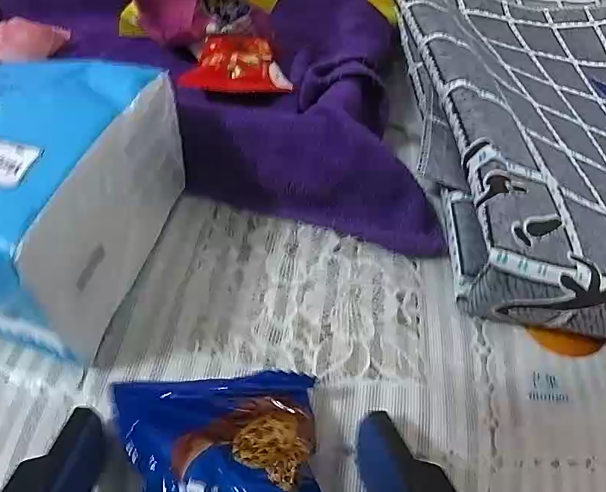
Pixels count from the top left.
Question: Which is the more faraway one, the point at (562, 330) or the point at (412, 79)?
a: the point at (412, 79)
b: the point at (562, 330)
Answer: a

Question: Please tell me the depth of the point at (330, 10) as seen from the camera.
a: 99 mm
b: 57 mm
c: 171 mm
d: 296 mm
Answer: d

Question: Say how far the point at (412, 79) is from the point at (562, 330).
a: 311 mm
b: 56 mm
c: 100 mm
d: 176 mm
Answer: d

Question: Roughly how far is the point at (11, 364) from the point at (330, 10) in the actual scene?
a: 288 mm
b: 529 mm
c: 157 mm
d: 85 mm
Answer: a

